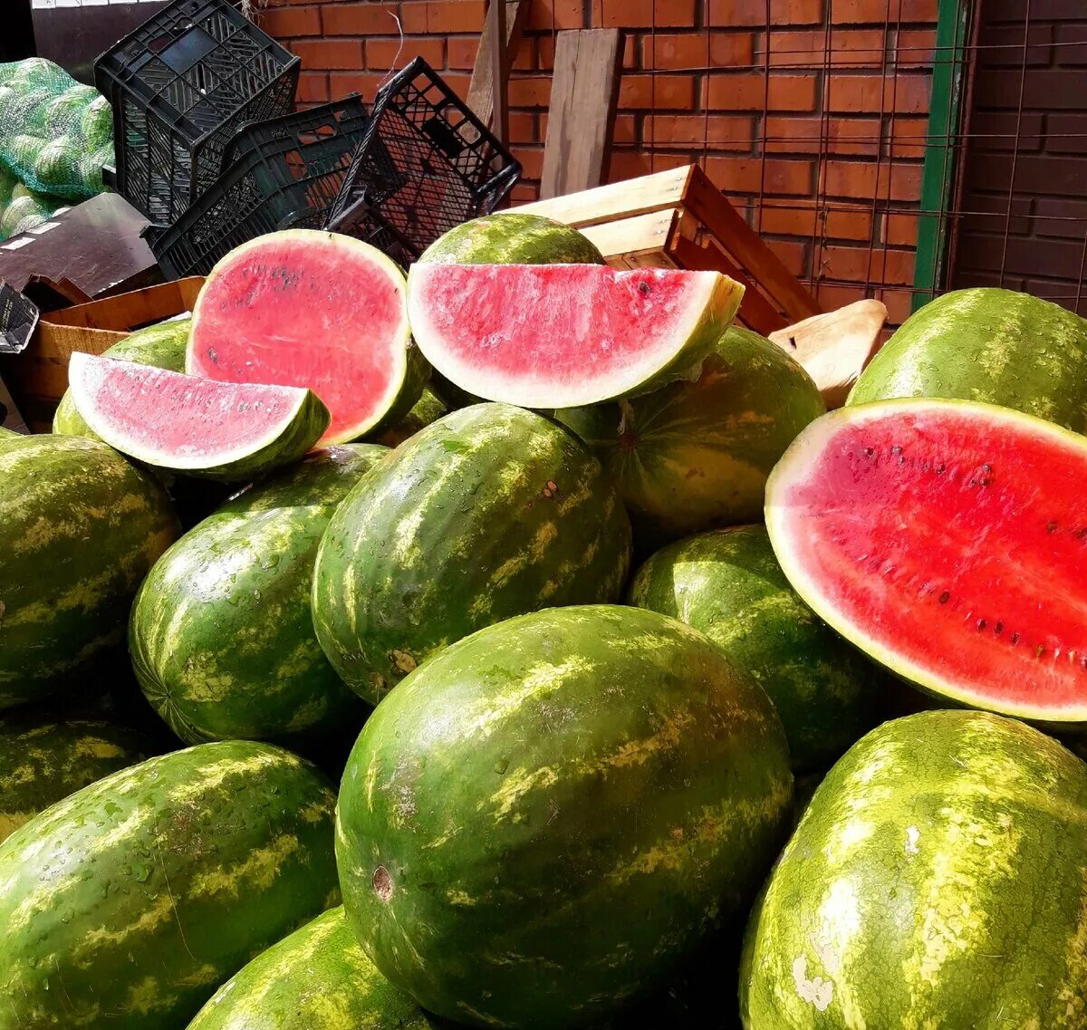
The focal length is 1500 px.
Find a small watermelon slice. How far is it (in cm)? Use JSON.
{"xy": [567, 328], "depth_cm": 129.8}
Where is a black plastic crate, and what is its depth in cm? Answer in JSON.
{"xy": [266, 185], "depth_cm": 227.9}
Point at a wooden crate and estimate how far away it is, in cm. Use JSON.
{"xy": [685, 239], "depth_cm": 186.0}
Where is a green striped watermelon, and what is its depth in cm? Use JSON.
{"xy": [463, 541], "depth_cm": 115.9}
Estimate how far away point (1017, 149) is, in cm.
228.2
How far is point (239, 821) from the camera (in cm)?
115.9
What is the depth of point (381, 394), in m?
1.406
